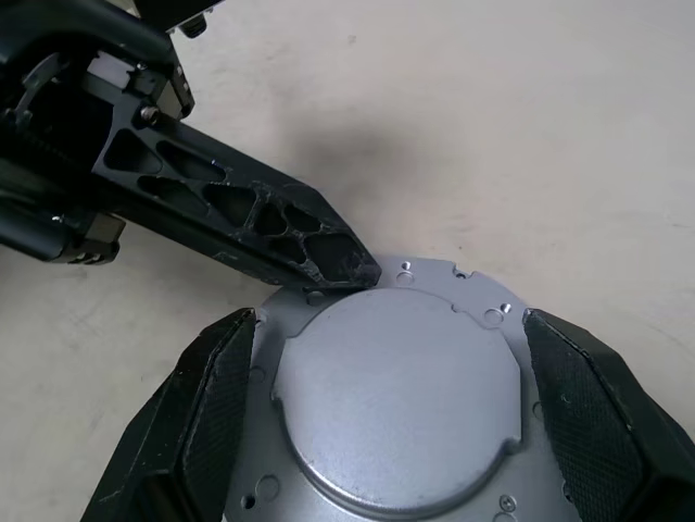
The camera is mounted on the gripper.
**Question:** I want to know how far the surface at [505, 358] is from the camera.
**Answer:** It's 0.10 meters away.

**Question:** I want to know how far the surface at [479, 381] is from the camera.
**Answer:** It's 0.09 meters away.

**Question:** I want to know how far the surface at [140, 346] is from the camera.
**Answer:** It's 0.13 meters away.

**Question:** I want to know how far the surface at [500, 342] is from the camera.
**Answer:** It's 0.10 meters away.

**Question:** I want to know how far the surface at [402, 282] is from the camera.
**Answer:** It's 0.11 meters away.

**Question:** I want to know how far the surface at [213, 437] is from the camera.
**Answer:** It's 0.07 meters away.

